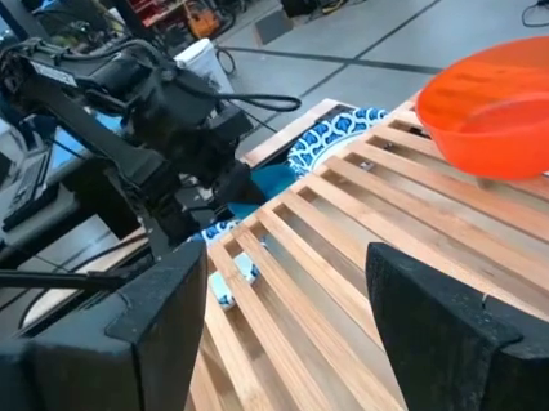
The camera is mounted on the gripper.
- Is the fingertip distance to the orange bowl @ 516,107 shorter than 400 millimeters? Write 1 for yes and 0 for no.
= 1
